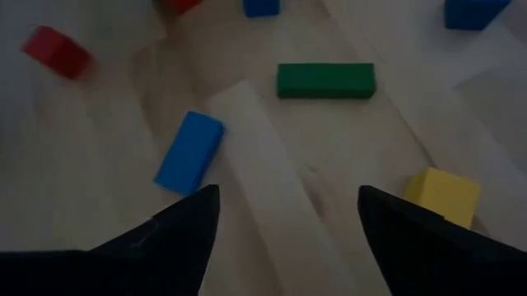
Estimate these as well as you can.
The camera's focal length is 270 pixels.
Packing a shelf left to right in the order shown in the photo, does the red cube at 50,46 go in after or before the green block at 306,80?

before

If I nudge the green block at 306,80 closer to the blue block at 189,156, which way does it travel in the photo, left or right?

left

